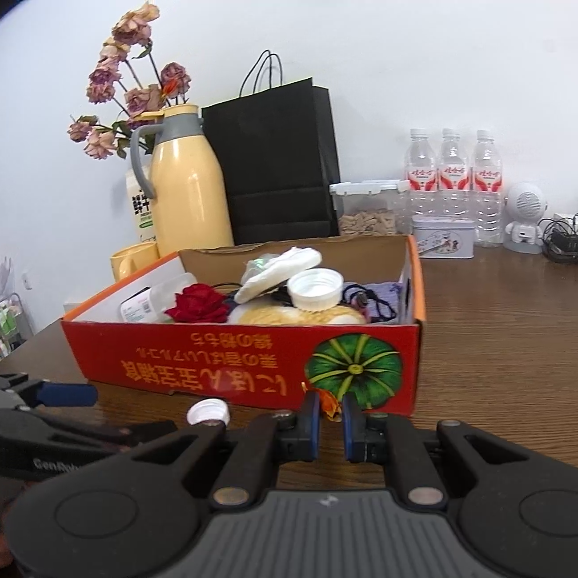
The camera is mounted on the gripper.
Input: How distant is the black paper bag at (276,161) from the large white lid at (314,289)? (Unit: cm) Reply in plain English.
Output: The vector from the large white lid to the black paper bag has a length of 40.4 centimetres.
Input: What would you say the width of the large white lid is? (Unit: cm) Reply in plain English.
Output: The width across the large white lid works out to 3.9 centimetres.
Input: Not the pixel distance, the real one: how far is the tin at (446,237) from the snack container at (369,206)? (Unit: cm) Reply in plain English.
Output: The straight-line distance between the tin and the snack container is 13.3 centimetres.
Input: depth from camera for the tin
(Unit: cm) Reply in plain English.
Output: Seen from the camera, the tin lies at a depth of 49.9 centimetres.
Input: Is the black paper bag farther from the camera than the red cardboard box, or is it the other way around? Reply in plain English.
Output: From the camera's viewpoint, the farther of the black paper bag and the red cardboard box is the black paper bag.
